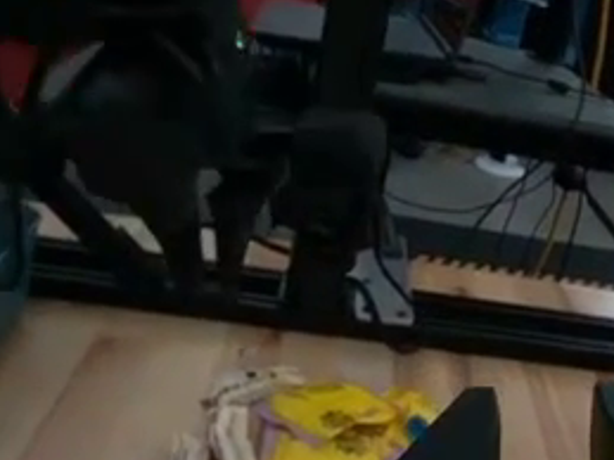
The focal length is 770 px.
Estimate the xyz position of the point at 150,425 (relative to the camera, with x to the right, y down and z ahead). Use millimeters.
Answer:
(-101, 130, 528)

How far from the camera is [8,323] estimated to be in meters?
0.60

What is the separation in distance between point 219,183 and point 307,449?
0.657ft

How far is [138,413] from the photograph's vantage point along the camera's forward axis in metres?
0.54

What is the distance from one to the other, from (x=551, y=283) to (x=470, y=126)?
0.23 m

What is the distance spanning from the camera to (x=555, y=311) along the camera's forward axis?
71.9 centimetres

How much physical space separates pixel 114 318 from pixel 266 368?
0.14 m

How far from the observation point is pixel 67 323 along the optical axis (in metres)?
0.63

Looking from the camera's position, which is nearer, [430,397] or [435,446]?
[435,446]

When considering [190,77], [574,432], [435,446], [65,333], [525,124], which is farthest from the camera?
[525,124]

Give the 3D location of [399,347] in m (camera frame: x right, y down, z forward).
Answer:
(0.080, 0.101, 0.655)

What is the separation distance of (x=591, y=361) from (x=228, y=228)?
0.41 meters

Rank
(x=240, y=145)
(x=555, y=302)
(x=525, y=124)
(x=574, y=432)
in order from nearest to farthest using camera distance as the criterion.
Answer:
(x=240, y=145) < (x=574, y=432) < (x=555, y=302) < (x=525, y=124)

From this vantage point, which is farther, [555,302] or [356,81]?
[555,302]

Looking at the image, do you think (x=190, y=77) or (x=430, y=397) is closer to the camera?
(x=190, y=77)

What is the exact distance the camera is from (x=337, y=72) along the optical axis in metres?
0.59

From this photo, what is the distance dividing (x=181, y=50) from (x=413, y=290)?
424mm

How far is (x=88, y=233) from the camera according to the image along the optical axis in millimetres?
645

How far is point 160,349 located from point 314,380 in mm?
119

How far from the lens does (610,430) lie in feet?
0.27

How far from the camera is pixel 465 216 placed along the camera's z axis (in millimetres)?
3125

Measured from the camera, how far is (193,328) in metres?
0.65

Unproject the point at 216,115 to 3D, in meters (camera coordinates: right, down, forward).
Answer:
(-0.037, -0.049, 0.352)
